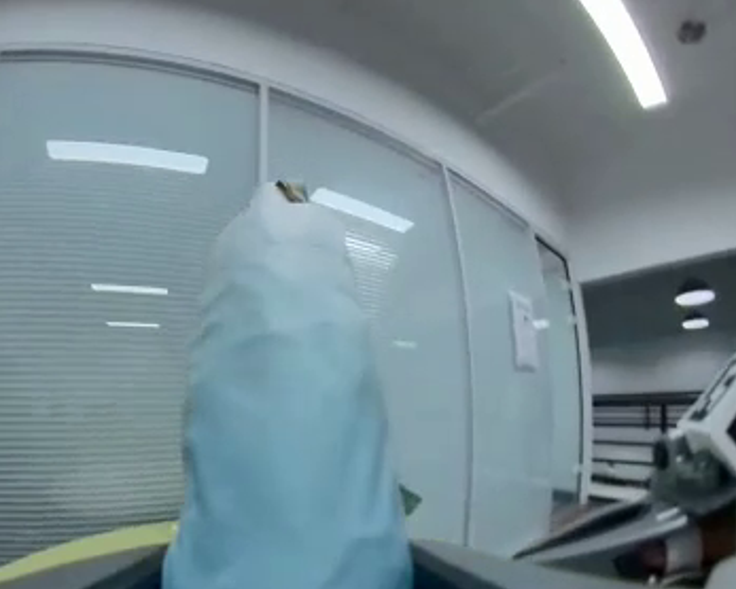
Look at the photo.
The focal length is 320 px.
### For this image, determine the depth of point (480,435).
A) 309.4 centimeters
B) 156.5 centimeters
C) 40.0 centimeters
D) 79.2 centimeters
B)

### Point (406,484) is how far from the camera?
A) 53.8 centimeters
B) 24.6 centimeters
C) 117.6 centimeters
C)

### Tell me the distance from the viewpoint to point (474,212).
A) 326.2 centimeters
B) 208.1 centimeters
B)

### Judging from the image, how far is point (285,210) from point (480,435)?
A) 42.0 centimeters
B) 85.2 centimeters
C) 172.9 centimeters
C)

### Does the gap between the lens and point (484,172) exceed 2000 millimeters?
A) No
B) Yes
B)

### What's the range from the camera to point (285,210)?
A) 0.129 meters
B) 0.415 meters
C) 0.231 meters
A)

